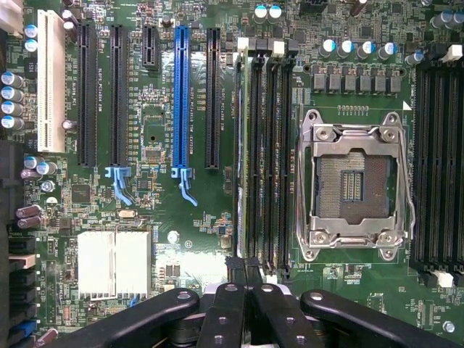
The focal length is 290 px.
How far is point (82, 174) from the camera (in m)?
0.189
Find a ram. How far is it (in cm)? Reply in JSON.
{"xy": [246, 159], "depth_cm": 18.8}
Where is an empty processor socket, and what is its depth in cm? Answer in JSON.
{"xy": [351, 184], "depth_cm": 19.3}
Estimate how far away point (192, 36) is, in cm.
18.9
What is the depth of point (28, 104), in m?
0.185
